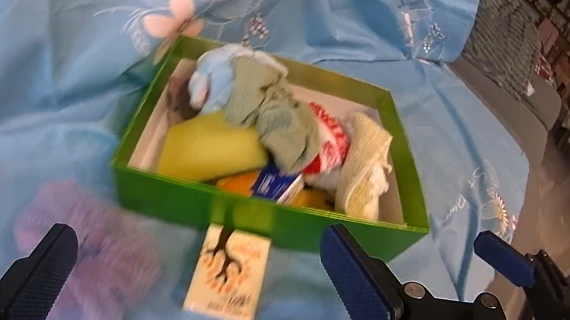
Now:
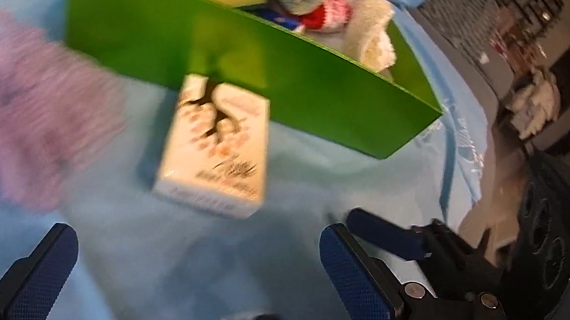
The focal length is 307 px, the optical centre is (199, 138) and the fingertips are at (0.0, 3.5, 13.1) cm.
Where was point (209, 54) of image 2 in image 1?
[225, 207]
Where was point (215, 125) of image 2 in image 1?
[224, 269]
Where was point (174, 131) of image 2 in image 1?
[197, 272]
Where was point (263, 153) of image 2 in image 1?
[259, 286]
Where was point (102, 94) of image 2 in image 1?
[145, 254]
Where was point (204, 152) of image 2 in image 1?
[214, 289]
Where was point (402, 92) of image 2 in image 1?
[385, 228]
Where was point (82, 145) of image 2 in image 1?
[134, 290]
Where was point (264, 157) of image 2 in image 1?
[259, 289]
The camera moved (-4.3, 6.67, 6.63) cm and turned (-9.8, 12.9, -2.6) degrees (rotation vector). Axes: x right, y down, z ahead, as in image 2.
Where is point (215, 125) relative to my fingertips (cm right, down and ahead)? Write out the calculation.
In image 1: (224, 269)
Lens distortion: too large to triangulate
Depth by eye ≈ 16.1 cm
Right of the camera = (x - centre x) * depth / focal length = (215 - 199) * 16.1 / 307 = 0.8 cm
Down from the camera = (y - centre y) * depth / focal length = (125 - 138) * 16.1 / 307 = -0.7 cm
From the fingertips = (right, down, depth) - fingertips = (0.8, -0.7, 16.1) - (0.0, 3.5, 13.1) = (0.8, -4.2, 3.0) cm
Is that point where the fingertips would close? no
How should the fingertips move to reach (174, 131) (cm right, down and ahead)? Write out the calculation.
In image 1: (197, 272)
Lens distortion: too large to triangulate
Depth by eye ≈ 15.4 cm
Right of the camera = (x - centre x) * depth / focal length = (174 - 199) * 15.4 / 307 = -1.3 cm
Down from the camera = (y - centre y) * depth / focal length = (131 - 138) * 15.4 / 307 = -0.4 cm
From the fingertips = (right, down, depth) - fingertips = (-1.3, -0.4, 15.4) - (0.0, 3.5, 13.1) = (-1.3, -3.9, 2.3) cm
Is that point where the fingertips would close? no
